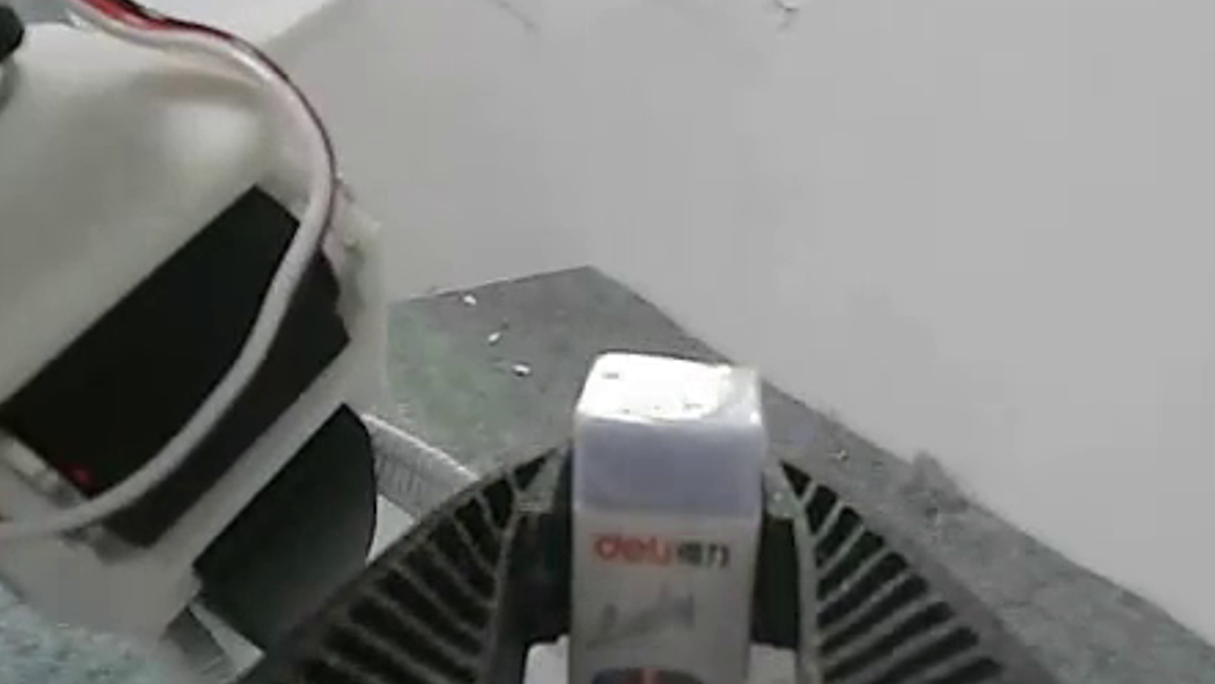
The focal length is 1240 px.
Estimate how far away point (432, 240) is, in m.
0.826
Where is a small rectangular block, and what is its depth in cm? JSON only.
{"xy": [666, 649], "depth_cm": 11.8}
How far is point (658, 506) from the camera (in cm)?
11.4
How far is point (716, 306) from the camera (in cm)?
63.4
